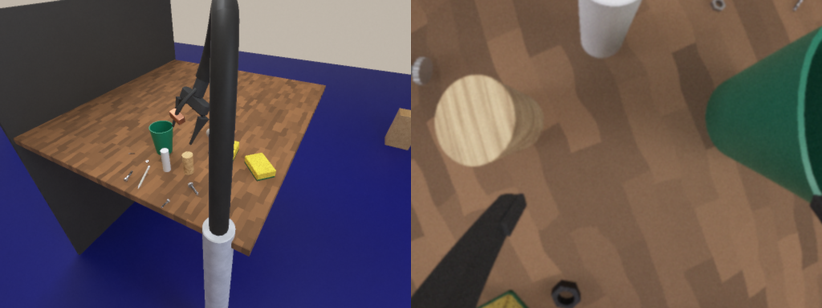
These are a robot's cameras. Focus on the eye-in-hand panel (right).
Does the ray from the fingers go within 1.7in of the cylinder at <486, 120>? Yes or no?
no

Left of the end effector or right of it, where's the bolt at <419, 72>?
left

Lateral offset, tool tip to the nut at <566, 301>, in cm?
left: 6.7cm

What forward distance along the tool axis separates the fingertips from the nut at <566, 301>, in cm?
4.5cm

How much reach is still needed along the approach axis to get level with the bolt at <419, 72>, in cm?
7.5cm

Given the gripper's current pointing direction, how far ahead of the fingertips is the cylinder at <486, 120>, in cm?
2.3cm

